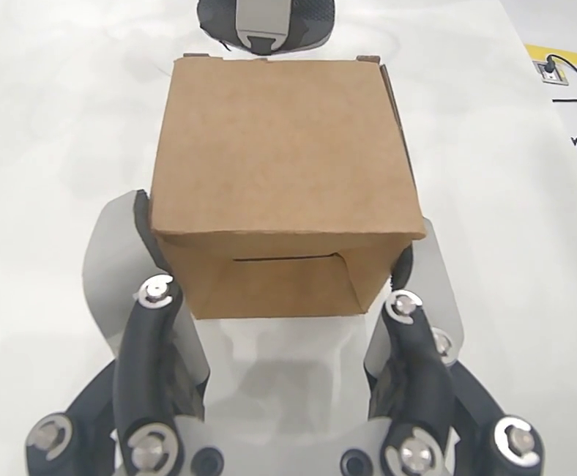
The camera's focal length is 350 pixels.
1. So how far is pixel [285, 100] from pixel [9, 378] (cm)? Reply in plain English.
About 16.0 cm, straight-line.
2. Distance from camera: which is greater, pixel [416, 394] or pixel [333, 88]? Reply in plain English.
That would be pixel [333, 88].
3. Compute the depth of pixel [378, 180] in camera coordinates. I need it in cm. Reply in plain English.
10.6 cm from the camera.
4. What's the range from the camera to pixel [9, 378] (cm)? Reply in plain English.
Looks like 14.3 cm.
